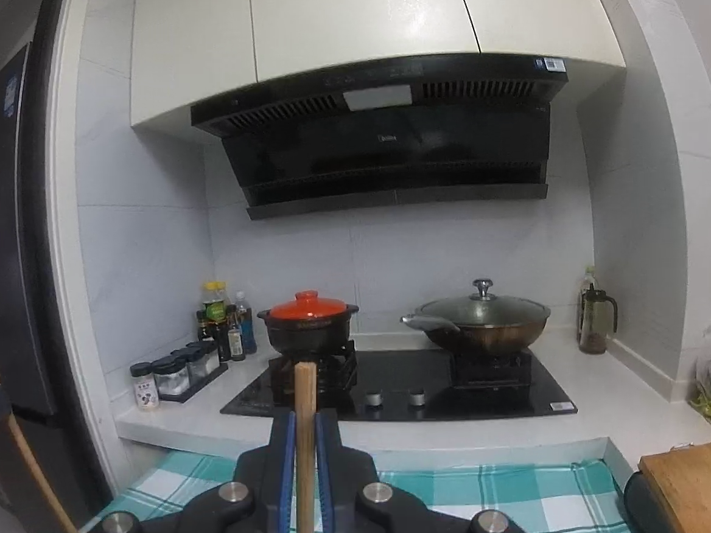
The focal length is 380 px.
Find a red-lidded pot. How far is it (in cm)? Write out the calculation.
Pixel: (310, 324)
Opposite edges: (266, 327), (350, 319)
Apparent size = √((350 - 266)² + (327 - 319)²) = 84 px
True size ≈ 20.1 cm
Depth = focal length · true size / apparent size = 380 · 20.1 / 84 = 90.9 cm
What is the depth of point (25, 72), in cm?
60.5
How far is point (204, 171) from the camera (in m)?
1.20
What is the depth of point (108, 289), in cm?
79.4
